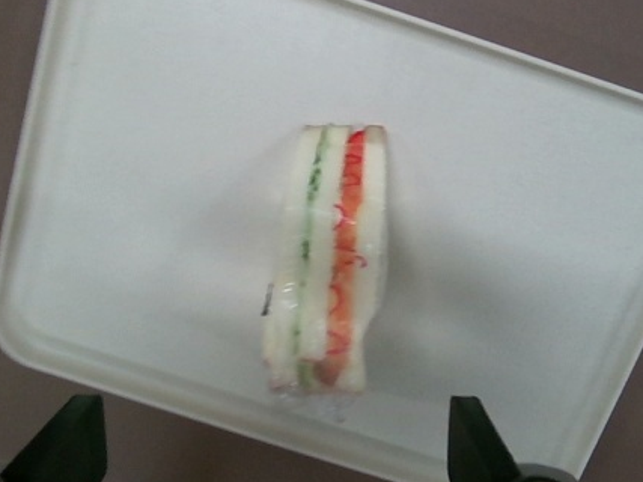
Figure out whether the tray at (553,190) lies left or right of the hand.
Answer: Looks like right.
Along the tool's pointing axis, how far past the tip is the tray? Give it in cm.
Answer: That'd be 17.6 centimetres.
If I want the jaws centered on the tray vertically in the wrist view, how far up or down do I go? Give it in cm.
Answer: Offset is 3.9 centimetres up.
